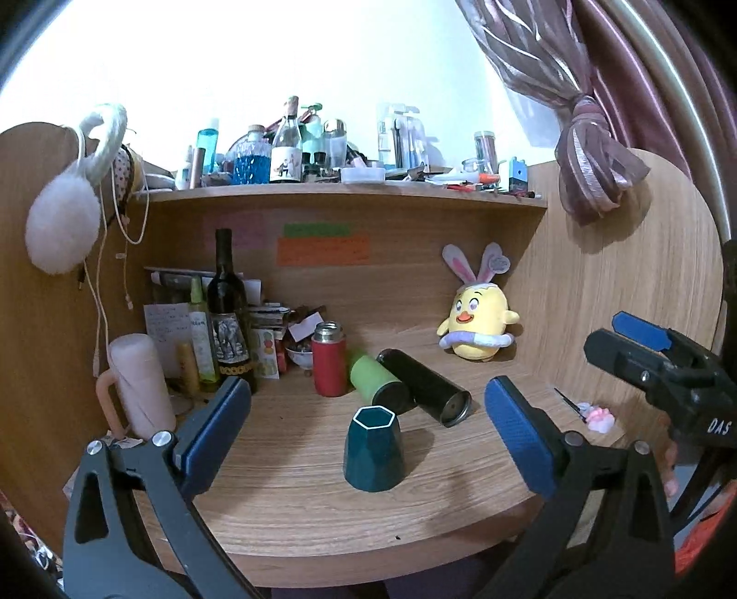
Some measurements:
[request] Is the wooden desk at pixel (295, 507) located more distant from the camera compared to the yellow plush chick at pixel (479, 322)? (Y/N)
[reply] N.
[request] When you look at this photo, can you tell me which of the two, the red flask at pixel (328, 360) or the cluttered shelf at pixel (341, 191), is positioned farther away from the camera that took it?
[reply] The red flask.
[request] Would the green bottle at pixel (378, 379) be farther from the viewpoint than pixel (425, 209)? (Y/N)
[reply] N.
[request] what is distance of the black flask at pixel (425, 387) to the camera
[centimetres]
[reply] 41.3 centimetres.
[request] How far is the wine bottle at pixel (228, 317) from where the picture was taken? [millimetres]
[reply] 411 millimetres.
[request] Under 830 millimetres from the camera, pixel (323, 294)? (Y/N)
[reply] Y.
